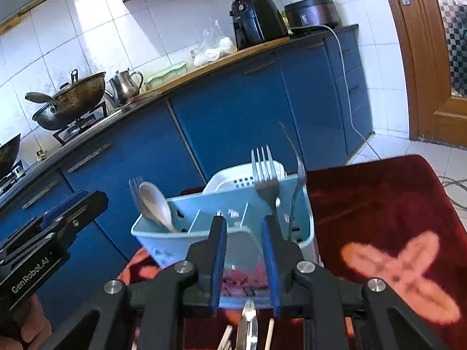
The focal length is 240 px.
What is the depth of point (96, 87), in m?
0.674
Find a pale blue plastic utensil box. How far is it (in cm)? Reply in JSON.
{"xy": [242, 207], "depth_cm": 25.6}
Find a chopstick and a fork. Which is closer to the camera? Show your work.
Chopstick: at (270, 332), depth: about 20.7 cm
Fork: at (265, 178), depth: about 23.9 cm
Depths: 20.7 < 23.9
Closer to the camera: chopstick
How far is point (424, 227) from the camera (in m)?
0.241
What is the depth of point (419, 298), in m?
0.167
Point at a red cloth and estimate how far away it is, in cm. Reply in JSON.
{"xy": [385, 204], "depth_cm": 31.2}
